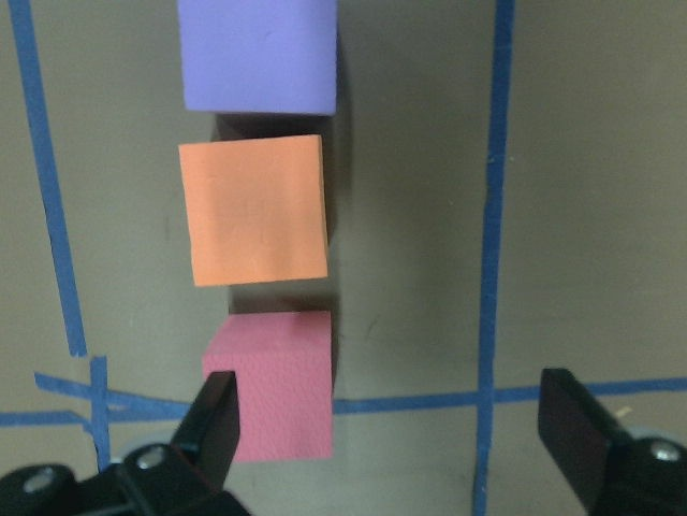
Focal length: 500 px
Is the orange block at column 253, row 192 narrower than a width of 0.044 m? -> No.
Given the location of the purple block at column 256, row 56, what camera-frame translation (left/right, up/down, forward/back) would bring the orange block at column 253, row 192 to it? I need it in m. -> Right: 0.004 m, up: 0.051 m and back: 0.018 m.
